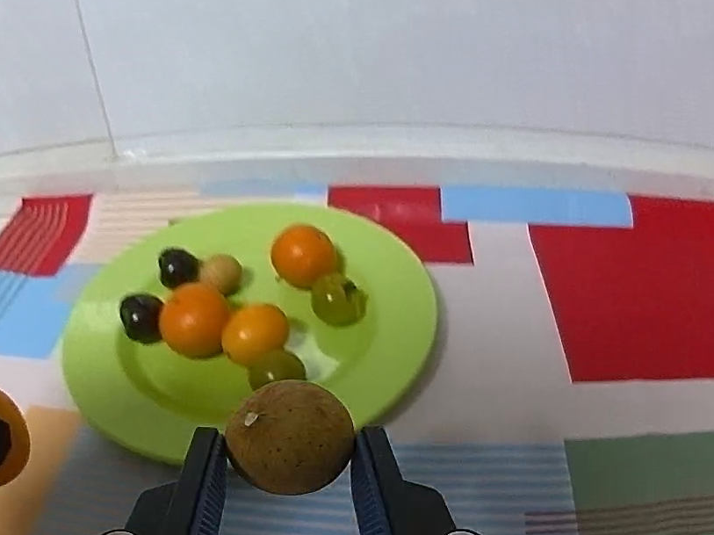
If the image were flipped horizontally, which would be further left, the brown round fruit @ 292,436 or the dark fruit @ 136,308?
The brown round fruit.
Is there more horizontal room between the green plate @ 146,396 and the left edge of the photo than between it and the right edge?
No.
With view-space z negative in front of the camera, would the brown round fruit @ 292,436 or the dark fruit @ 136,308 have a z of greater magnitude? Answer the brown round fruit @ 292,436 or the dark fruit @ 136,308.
The dark fruit.
